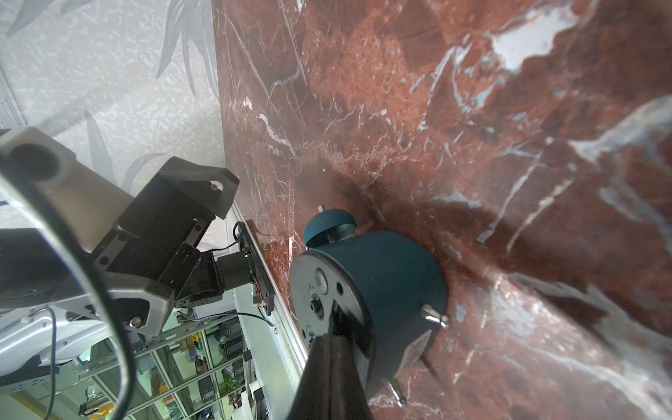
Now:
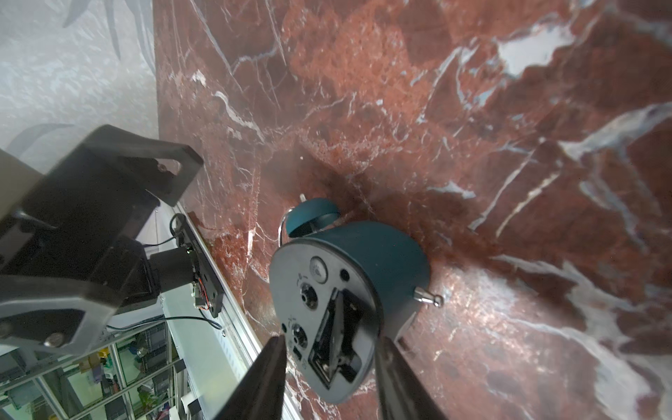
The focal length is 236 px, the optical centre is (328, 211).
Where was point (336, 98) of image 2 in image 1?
[348, 111]
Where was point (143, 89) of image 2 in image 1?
[213, 117]
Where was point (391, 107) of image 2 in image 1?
[394, 116]
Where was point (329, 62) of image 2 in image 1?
[340, 77]
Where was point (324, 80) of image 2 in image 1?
[337, 96]
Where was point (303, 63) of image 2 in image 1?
[320, 82]
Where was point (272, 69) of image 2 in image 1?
[297, 90]
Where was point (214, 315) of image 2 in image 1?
[268, 313]
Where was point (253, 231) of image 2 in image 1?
[292, 238]
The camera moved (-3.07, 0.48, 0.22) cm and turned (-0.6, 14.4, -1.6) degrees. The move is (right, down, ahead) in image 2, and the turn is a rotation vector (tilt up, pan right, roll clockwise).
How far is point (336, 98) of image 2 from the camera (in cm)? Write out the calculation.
Match in image 1: (348, 111)
Lens distortion: small, but non-square pixels can throw off triangulation
Estimated depth: about 15.7 cm
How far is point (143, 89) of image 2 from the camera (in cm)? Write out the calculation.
Match in image 1: (213, 117)
Lens distortion: small, but non-square pixels can throw off triangulation
Estimated depth: about 49.5 cm
